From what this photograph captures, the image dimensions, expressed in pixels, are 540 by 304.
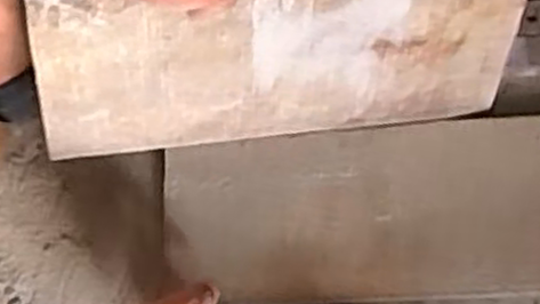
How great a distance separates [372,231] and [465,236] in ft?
0.242

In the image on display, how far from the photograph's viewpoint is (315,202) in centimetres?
68.7

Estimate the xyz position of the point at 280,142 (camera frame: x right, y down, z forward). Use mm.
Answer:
(9, -8, 699)

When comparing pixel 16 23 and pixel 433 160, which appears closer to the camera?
pixel 16 23

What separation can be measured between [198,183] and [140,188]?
0.051 m

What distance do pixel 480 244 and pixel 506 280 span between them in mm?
35

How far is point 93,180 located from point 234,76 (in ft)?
0.580

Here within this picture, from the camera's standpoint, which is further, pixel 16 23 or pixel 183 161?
pixel 183 161

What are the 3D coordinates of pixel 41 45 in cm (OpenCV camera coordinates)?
(-14.9, -7.0, 55.7)

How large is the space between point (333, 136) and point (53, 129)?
0.736 feet

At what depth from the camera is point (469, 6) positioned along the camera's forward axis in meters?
0.618

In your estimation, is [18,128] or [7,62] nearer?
[7,62]

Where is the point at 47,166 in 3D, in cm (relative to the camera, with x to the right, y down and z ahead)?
(-18.9, 1.2, 72.1)

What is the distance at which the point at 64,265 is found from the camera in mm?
700

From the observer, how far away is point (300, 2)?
0.584 meters

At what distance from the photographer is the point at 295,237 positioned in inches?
26.76

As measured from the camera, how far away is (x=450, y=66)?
65.6 centimetres

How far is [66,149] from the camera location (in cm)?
62.3

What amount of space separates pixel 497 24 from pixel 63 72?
32.0 cm

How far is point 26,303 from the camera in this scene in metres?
0.690

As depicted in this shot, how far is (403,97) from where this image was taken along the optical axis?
0.668 m
